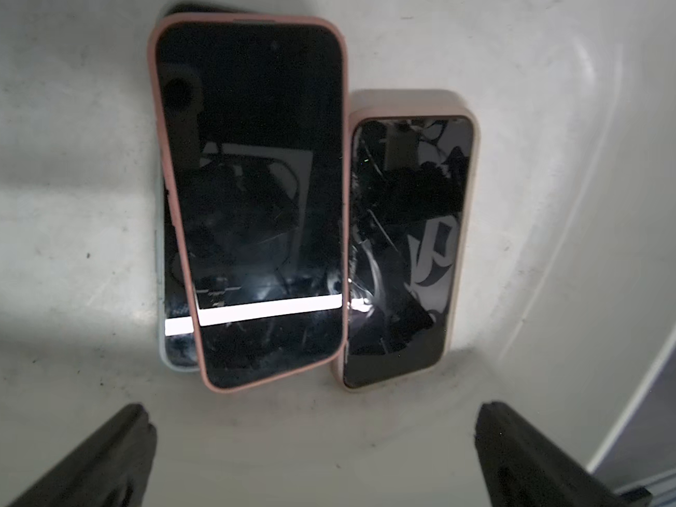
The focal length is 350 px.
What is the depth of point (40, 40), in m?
0.120
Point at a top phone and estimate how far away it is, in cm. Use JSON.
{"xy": [249, 82], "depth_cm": 12.5}
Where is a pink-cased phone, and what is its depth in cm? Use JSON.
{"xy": [186, 17], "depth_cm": 11.3}
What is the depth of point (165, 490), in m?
0.147
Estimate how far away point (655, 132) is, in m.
0.185
